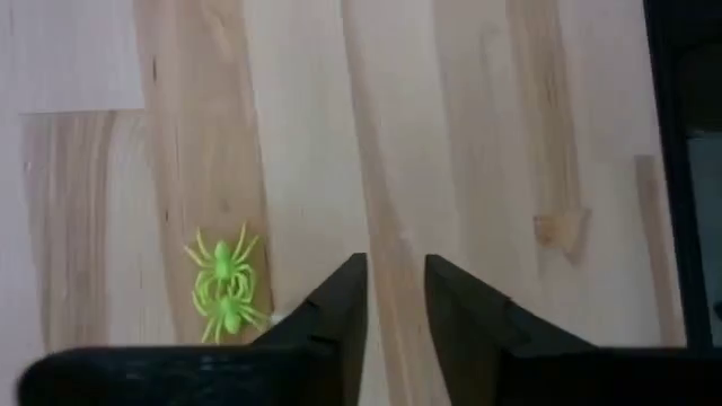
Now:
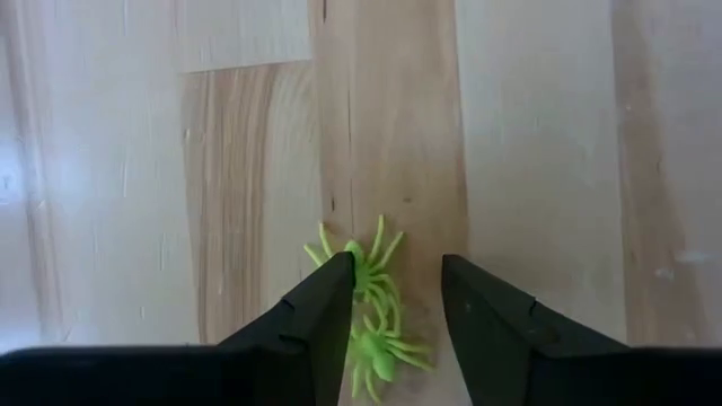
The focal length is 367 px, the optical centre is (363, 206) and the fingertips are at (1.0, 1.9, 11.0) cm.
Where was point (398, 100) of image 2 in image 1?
[214, 141]
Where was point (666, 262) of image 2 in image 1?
[393, 239]
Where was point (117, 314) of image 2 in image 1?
out of view
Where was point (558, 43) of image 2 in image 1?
[321, 106]
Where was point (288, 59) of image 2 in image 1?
[124, 107]
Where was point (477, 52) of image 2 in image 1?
[269, 110]
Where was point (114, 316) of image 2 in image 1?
out of view
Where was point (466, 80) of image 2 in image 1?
[262, 128]
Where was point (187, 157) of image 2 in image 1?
[28, 184]
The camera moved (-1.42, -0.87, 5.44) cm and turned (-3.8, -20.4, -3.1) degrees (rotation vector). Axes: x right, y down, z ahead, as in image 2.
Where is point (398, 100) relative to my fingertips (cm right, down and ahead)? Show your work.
In image 1: (214, 141)
Lens distortion: small
Without the rotation = (214, 141) rotated by (3.8, 20.4, 3.1) degrees = (355, 117)
Disparity in x = 355 − 398 = -43 px
Pixels from centre = 355 − 363 = -8 px
Depth = (focal length × move right − pixels from centre × move ahead) / disparity = (367 × (-1.42) − (-8) × 5.44) / (-43) = (-521.14 − (-43.52)) / (-43) = -477.62 / (-43) = 11.1 cm
Right of the camera = (x − centre x) × depth / focal length = (398 − 363) × 11.1 / 367 = 1.1 cm
Down from the camera = (y − centre y) × depth / focal length = (100 − 206) × 11.1 / 367 = -3.2 cm
Offset = (right, down, depth) − fingertips = (1.1, -3.2, 11.1) − (1.0, 1.9, 11.0) = (0.1, -5.1, 0.1) cm
Would closing now pinch that exact spot? no
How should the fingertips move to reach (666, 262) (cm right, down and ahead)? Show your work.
In image 1: (393, 239)
Lens distortion: small
Without the rotation = (393, 239) rotated by (3.8, 20.4, 3.1) degrees = (533, 222)
Disparity in x = 533 − 666 = -133 px
Pixels from centre = 533 − 363 = 170 px
Depth = (focal length × move right − pixels from centre × move ahead) / disparity = (367 × (-1.42) − 170 × 5.44) / (-133) = (-521.14 − 924.8) / (-133) = -1445.94 / (-133) = 10.9 cm
Right of the camera = (x − centre x) × depth / focal length = (666 − 363) × 10.9 / 367 = 9.0 cm
Down from the camera = (y − centre y) × depth / focal length = (262 − 206) × 10.9 / 367 = 1.7 cm
Offset = (right, down, depth) − fingertips = (9.0, 1.7, 10.9) − (1.0, 1.9, 11.0) = (8.0, -0.2, -0.1) cm
Would closing now pinch that exact spot? no
